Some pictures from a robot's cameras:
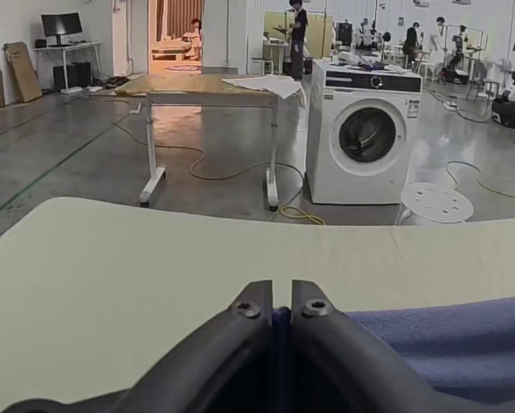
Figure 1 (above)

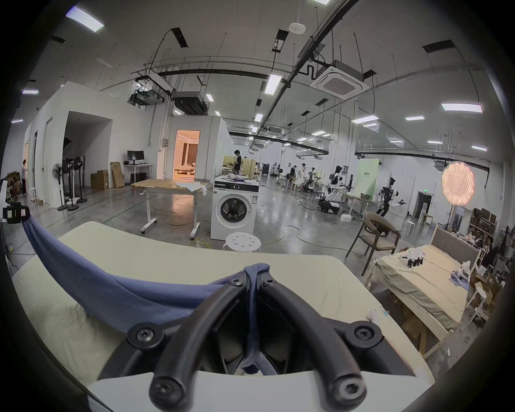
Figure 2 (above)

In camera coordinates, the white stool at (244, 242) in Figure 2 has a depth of 1.3m.
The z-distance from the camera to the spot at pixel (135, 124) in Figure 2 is 4.1m.
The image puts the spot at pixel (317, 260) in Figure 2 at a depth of 0.9m.
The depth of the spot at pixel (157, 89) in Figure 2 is 4.1m.
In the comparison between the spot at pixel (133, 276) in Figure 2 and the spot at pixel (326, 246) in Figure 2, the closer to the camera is the spot at pixel (133, 276) in Figure 2.
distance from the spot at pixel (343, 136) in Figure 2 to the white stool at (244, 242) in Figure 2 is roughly 7.2m
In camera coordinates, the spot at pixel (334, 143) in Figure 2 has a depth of 6.2m.
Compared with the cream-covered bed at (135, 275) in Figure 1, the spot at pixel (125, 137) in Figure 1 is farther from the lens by 2.5m.
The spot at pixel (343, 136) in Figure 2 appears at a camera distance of 5.9m.
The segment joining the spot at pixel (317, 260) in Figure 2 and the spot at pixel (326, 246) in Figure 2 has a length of 1.7m.
